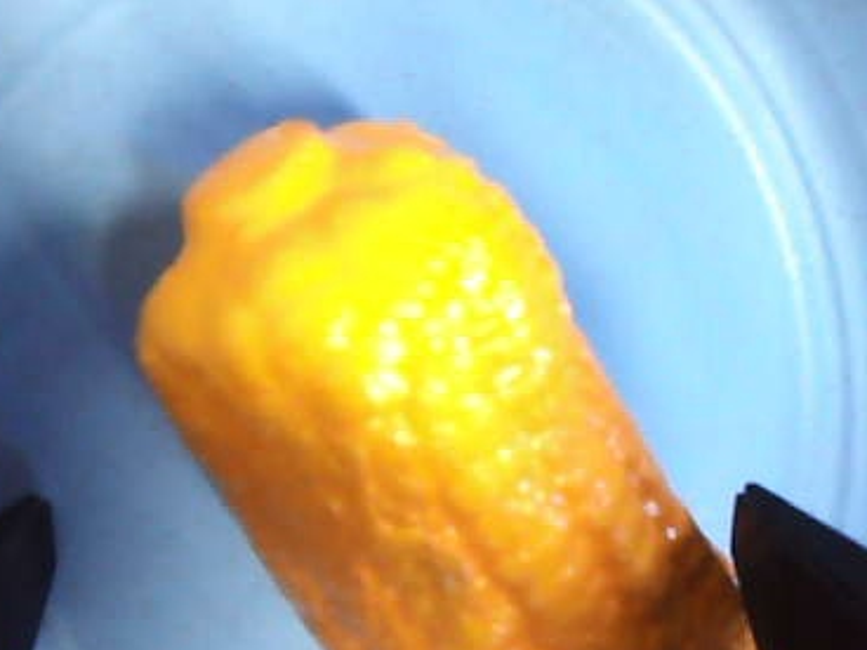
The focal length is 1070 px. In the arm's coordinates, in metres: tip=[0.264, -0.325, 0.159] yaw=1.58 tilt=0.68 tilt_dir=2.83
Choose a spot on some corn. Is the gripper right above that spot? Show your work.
Corn: at (427, 450)
Spot straight below the gripper: (406, 519)
Gap right in the image ≈ -0.002 m
Gap up in the image ≈ 0.006 m
Image right, in the arm's axes = (cos(yaw), sin(yaw)) = (cos(1.58), sin(1.58)) = (-0.009, 1.000)
Image up, in the arm's axes = (-sin(yaw), cos(yaw)) = (-1.000, -0.009)
Move = gap right × image right + gap up × image up = -0.002 × (-0.009, 1.000) + 0.006 × (-1.000, -0.009) = (-0.006, -0.002) m
Goal = tip + move = (0.264, -0.325) + (-0.006, -0.002) = (0.258, -0.327) m
Length of the move = √((-0.006)² + (-0.002)²) = 0.006 m
Lined up (within 0.02 m)? 0.006 < 0.02, so yes
